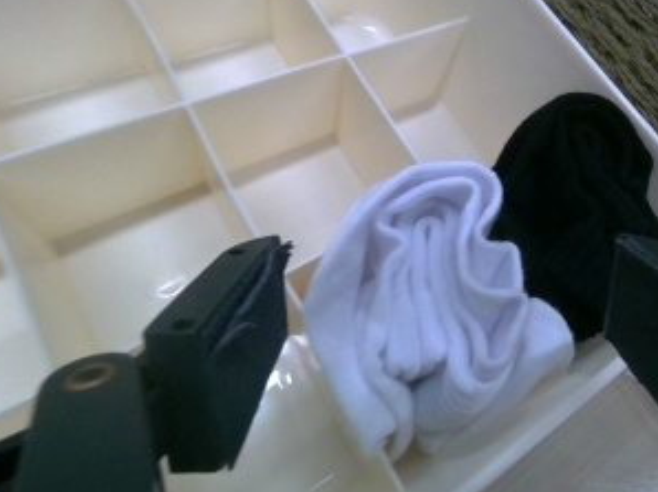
Q1. Suppose the white divided box at (179, 107) moved straight down the image without any sideways drift. Would it end up in the left half of the frame?
A1. yes

Q2. On a centred gripper, which side is a bumper pad against the white cloth at (436, 340) least needed, right or left?
A2. left

